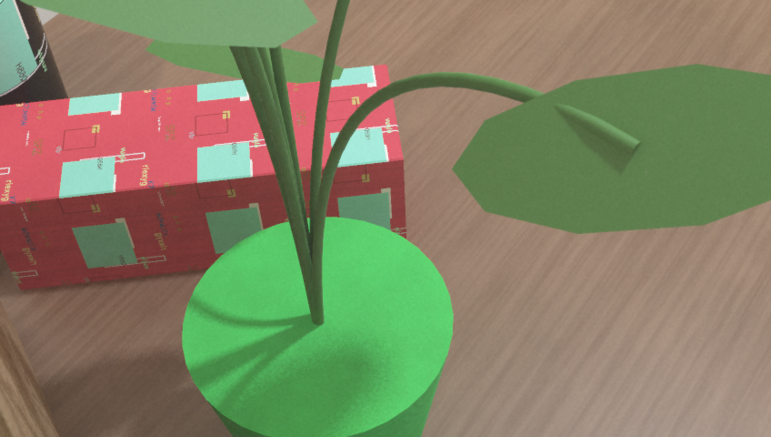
depth separation pixel (258, 385) to the box seen at (176, 177) (centimetres) ... 12.2
pixel (40, 246) depth (centimetres) ... 58.4
nearest pick (pixel (300, 414), pixel (195, 115)) ... pixel (300, 414)
